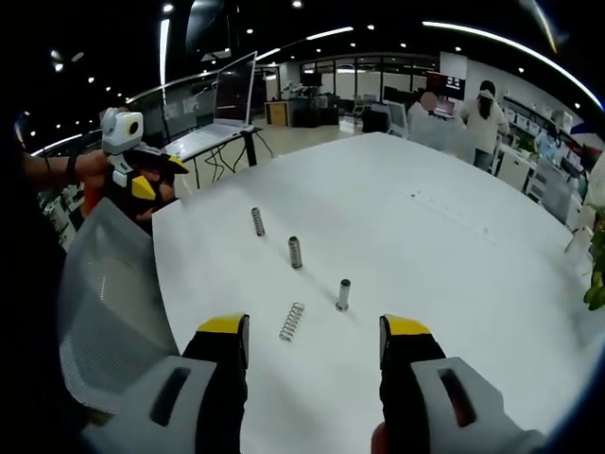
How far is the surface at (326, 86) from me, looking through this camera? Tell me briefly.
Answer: Depth: 4.740m.
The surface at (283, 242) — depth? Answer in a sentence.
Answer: It's roughly 0.359m from the lens.
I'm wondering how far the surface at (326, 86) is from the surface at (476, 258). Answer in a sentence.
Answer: It comes to 6.175m.
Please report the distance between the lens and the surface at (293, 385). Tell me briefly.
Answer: Depth: 0.177m.
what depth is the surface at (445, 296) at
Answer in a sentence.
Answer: It's about 0.246m away.
